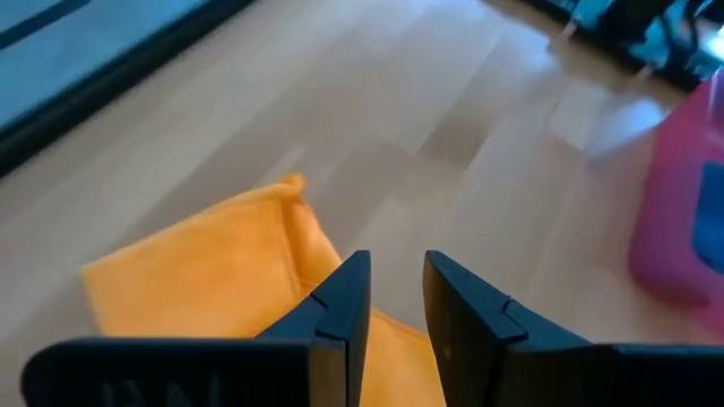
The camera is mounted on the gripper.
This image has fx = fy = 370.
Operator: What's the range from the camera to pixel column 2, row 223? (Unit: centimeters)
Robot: About 26.0 centimeters.
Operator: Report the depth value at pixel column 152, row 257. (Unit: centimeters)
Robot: About 26.1 centimeters.
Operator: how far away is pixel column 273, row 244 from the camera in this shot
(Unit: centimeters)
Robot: About 27.1 centimeters.
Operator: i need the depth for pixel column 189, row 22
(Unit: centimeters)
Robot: About 35.7 centimeters.
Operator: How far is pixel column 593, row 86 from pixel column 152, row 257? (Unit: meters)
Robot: About 0.504 meters.
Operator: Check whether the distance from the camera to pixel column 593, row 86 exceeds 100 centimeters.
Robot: No.
